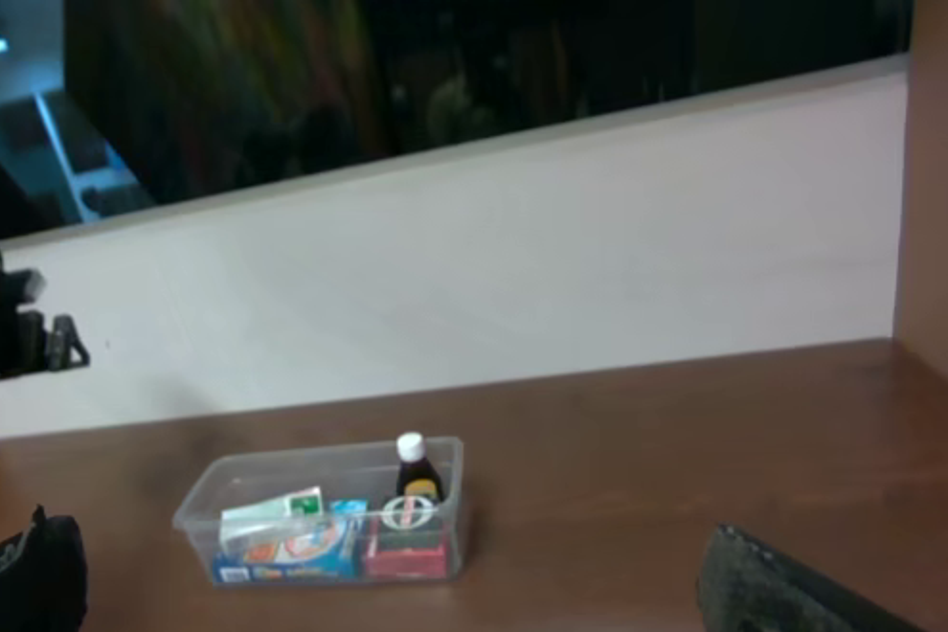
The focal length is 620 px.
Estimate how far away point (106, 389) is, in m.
1.179
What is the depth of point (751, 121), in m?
0.814
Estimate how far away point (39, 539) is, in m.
0.084
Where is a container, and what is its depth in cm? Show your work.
Position in the image: (351, 546)
Opposite edges: (173, 524), (463, 507)
Size in the image = sqrt((463 - 173)^2 + (524 - 507)^2) = 290 px
Actual size ≈ 32.2 cm
Distance = focal length * actual size / size in the image = 620 * 32.2 / 290 = 68.8 cm
